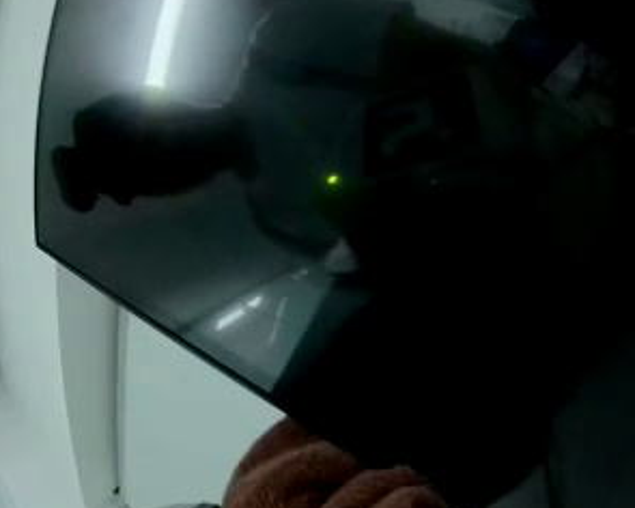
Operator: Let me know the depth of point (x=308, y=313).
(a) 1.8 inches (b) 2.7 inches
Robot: (b)
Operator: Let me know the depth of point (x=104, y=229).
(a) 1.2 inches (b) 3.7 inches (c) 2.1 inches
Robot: (b)
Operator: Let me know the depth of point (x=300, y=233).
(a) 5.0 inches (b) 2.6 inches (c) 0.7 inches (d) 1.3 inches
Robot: (b)
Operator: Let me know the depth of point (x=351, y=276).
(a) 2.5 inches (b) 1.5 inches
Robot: (a)
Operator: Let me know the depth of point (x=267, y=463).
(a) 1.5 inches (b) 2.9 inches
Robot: (b)
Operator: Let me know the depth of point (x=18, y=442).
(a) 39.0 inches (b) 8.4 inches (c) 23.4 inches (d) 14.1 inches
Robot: (a)
